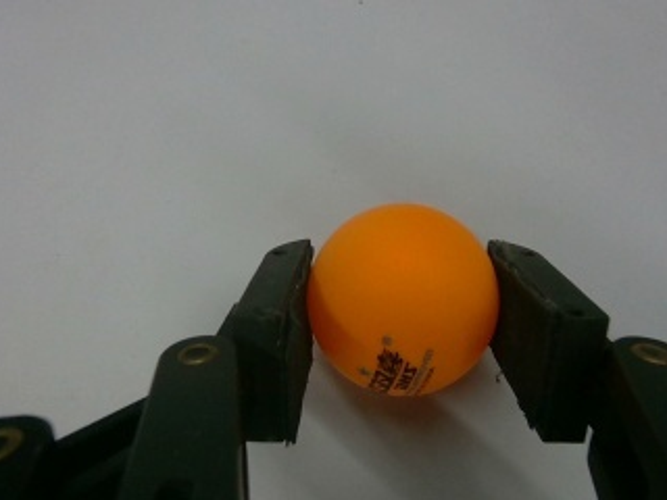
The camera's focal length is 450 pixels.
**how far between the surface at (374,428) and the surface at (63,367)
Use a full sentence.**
The distance from the surface at (374,428) to the surface at (63,367) is 3.1 inches.

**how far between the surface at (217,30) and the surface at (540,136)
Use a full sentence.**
The distance from the surface at (217,30) to the surface at (540,136) is 4.5 inches.

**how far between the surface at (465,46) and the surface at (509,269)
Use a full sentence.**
The distance from the surface at (465,46) to the surface at (509,269) is 4.0 inches.

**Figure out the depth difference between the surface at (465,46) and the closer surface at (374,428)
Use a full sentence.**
The front-to-back separation from the surface at (374,428) back to the surface at (465,46) is 1.7 inches.

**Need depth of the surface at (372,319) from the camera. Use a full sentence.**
The distance from the camera to the surface at (372,319) is 2.7 inches.

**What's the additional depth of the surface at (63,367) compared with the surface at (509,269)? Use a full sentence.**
The depth offset of the surface at (63,367) relative to the surface at (509,269) is 1.5 inches.

